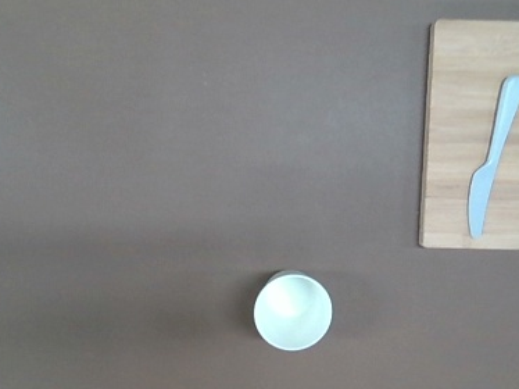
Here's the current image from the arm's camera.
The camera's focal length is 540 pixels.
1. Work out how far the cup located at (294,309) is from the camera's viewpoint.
54.0cm.
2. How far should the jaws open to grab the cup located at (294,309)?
7.8cm.
